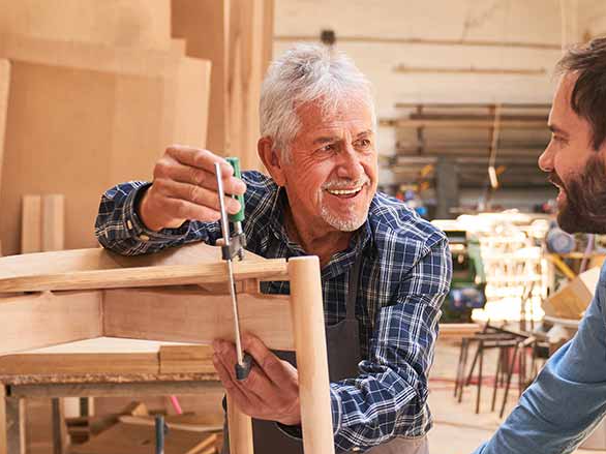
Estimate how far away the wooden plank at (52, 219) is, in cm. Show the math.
Opposite edges: (53, 193), (53, 251)
Physical size ≈ 30.4 cm
Size in the image = 251 − 193 = 58 px
Focal length ≈ 1100 px
Distance = focal length × physical size ÷ size in the image = 1100 × 30.4 ÷ 58 = 576.6 cm
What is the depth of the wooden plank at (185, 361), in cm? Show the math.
Opposite edges: (158, 359), (212, 359)
Physical size ≈ 17.9 cm
Size in the image = 212 − 158 = 54 px
Distance = focal length × physical size ÷ size in the image = 1100 × 17.9 ÷ 54 = 364.6 cm
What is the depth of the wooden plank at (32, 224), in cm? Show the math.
Opposite edges: (30, 194), (30, 253)
Physical size ≈ 31.1 cm
Size in the image = 253 − 194 = 59 px
Distance = focal length × physical size ÷ size in the image = 1100 × 31.1 ÷ 59 = 579.8 cm
